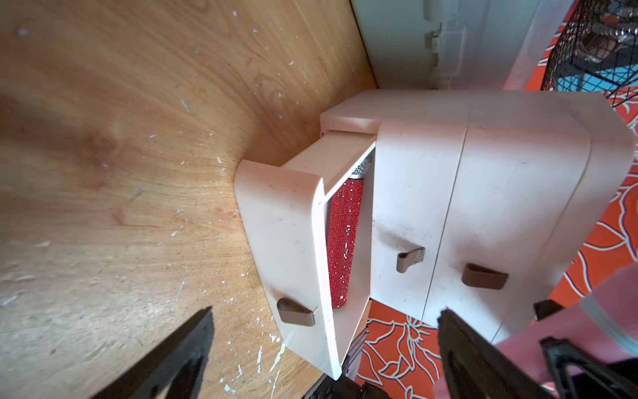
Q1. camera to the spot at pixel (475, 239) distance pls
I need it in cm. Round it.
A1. 22

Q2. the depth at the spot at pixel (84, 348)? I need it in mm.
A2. 117

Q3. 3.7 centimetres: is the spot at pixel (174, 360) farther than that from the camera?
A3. Yes.

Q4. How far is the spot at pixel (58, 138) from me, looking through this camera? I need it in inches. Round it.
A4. 4

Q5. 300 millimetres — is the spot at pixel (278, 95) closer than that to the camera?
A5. Yes.

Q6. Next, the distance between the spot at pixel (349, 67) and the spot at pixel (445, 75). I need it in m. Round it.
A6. 0.13

